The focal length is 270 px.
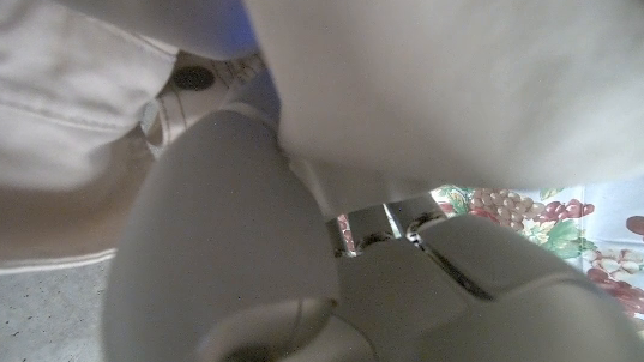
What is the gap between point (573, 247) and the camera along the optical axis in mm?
449

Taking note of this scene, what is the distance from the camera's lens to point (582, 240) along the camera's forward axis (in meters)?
0.441

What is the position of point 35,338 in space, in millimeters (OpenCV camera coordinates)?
(-620, 314, 511)

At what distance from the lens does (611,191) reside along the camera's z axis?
0.395m

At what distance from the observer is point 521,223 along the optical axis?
44.8 cm

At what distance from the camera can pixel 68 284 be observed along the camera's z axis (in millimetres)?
559

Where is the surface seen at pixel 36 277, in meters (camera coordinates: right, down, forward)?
(-0.625, 0.194, 0.518)

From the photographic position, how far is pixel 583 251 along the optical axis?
0.446 metres

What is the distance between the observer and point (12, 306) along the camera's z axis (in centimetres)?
48.6

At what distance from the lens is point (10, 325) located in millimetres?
482

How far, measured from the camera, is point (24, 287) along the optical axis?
0.502 m
